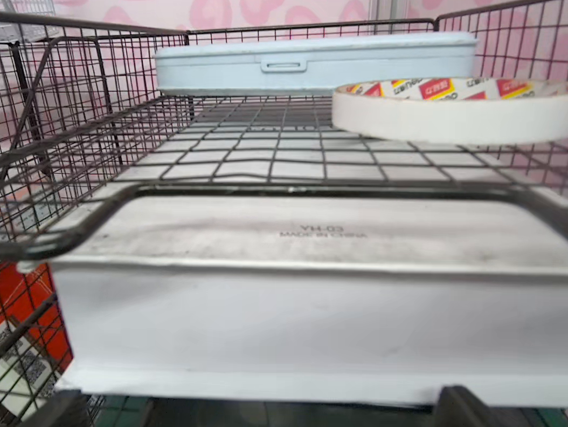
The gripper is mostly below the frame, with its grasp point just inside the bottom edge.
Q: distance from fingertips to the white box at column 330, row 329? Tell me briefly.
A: Roughly 2.9 cm.
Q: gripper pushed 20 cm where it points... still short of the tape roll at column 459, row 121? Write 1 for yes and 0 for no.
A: 0
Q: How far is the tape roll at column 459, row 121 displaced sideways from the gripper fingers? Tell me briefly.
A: 9.1 cm to the right, roughly.
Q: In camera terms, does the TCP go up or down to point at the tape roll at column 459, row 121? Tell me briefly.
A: Direction: up.
